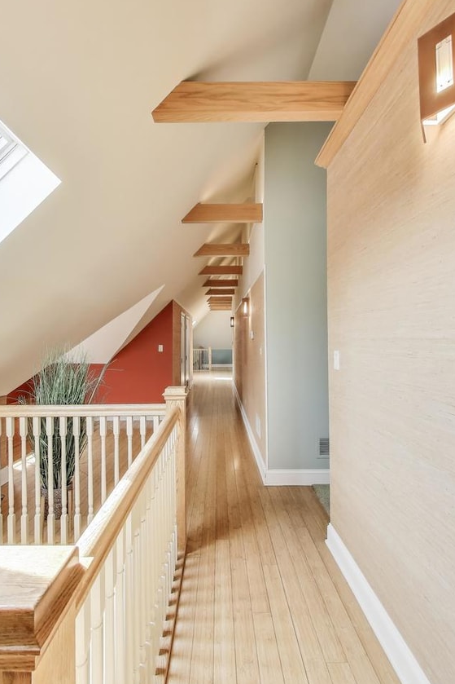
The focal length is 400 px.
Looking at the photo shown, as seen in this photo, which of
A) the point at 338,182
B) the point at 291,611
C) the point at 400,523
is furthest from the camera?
the point at 338,182

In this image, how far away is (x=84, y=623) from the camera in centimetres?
72

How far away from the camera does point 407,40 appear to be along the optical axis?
57.4 inches

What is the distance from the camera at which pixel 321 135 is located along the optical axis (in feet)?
11.7

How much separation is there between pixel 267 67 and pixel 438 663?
3254mm

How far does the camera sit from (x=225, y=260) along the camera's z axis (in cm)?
939

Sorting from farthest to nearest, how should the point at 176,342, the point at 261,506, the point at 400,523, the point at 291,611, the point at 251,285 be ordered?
the point at 176,342
the point at 251,285
the point at 261,506
the point at 291,611
the point at 400,523

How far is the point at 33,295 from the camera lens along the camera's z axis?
110 inches

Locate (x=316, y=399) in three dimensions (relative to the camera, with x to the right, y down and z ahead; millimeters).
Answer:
(788, 505, 3556)

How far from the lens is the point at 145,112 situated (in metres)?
2.09

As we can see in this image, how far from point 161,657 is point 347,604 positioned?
0.92 m

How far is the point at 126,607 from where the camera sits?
3.67ft

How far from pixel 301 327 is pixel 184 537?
1.97m

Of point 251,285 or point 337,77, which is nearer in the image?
point 337,77

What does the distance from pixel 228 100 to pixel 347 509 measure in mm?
2322

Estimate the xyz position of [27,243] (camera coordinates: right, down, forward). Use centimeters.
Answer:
(-113, -55, 223)

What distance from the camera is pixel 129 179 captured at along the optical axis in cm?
252

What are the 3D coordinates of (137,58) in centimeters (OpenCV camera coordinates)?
(-40, -124, 174)

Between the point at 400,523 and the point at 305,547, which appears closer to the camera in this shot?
the point at 400,523

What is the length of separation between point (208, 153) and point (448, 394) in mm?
2706

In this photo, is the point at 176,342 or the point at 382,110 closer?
the point at 382,110

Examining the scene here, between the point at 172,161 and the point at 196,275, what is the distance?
4022mm

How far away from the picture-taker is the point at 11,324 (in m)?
2.91
